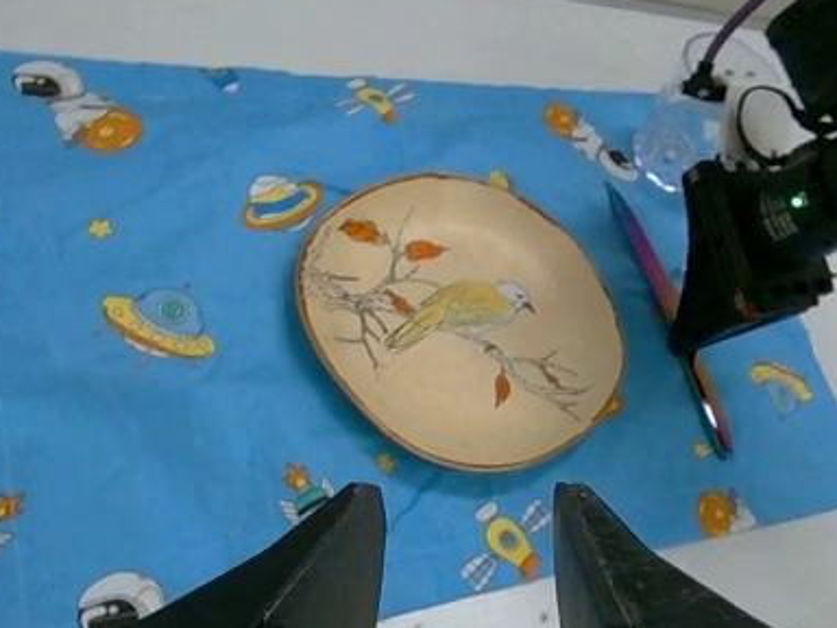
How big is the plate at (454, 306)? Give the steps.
Real size ≈ 19.4 cm
Edge pixels: (358, 194), (567, 445)
Size in the image = sqrt((567 - 358)^2 + (445 - 194)^2) = 327 px
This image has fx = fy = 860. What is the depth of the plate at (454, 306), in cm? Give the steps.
Depth = focal length * real size / size in the image = 860 * 19.4 / 327 = 51.0 cm
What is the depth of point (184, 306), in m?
0.44
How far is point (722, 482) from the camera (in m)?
0.54
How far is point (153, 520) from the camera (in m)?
0.40
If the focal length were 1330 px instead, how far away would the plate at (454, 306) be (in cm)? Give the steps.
Depth = focal length * real size / size in the image = 1330 * 19.4 / 327 = 78.9 cm
